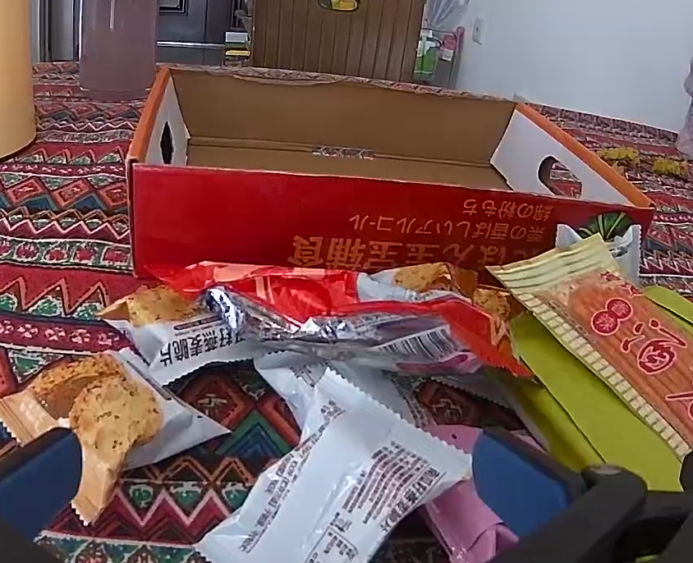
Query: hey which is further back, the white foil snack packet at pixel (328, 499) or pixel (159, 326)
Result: Pixel (159, 326)
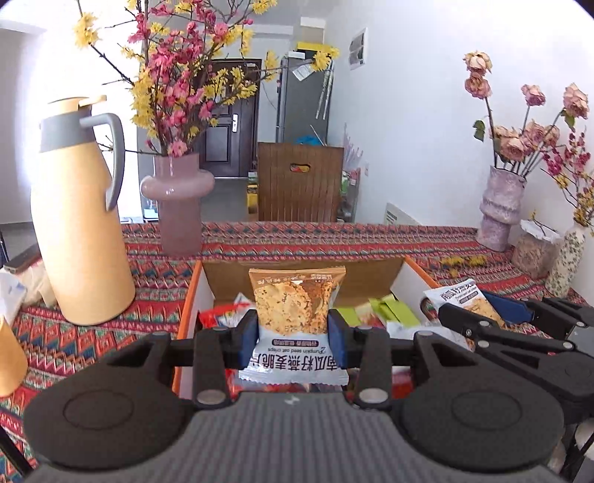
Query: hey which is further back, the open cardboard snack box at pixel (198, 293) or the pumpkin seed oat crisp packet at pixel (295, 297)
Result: The open cardboard snack box
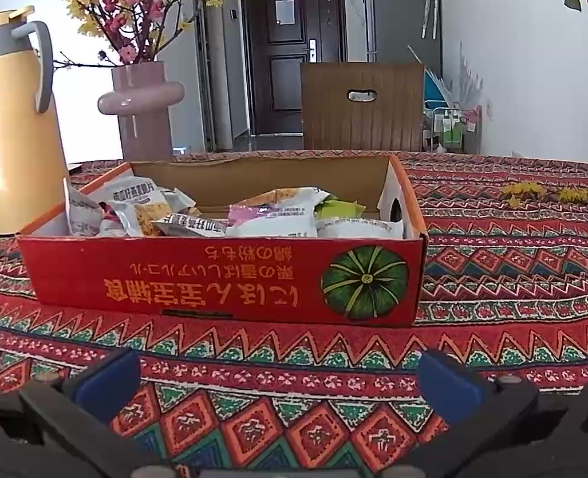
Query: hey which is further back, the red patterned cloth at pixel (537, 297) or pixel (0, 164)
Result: Pixel (0, 164)
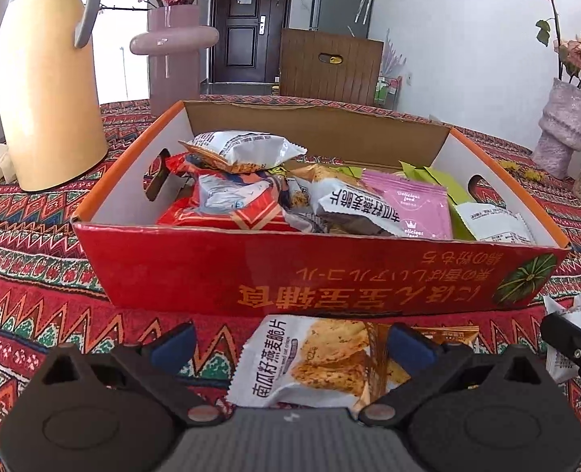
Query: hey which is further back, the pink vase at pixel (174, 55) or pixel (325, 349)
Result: The pink vase at pixel (174, 55)
